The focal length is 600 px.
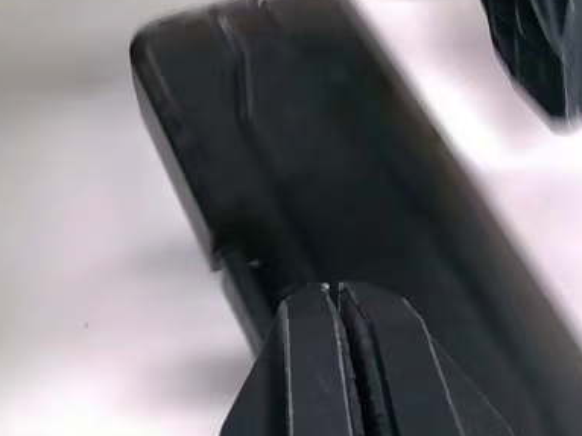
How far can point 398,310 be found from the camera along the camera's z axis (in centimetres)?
7.7

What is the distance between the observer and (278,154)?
14.2cm

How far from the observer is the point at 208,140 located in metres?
0.142

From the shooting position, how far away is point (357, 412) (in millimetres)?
64

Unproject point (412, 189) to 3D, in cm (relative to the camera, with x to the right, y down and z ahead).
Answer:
(2.8, -0.6, 14.1)

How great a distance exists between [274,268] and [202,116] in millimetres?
42

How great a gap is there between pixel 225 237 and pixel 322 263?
0.022m

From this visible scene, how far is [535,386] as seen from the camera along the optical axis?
0.117 meters

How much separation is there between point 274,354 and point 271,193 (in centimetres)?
6.9

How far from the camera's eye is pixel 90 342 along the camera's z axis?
171mm

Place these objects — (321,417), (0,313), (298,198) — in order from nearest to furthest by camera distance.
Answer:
(321,417) < (298,198) < (0,313)

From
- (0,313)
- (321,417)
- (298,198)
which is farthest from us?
(0,313)

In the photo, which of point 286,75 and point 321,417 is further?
point 286,75

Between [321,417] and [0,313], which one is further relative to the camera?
[0,313]

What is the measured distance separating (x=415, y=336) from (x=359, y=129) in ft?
0.274

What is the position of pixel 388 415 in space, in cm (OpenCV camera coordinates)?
(1.0, 2.1, 6.2)

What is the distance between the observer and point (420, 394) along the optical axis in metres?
0.064

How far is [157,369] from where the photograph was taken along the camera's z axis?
0.166 meters

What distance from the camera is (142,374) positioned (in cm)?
16.6

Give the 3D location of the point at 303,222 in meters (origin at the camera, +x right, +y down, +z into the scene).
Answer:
(0.003, 0.001, 0.134)

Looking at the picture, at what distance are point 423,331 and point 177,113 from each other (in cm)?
9.2
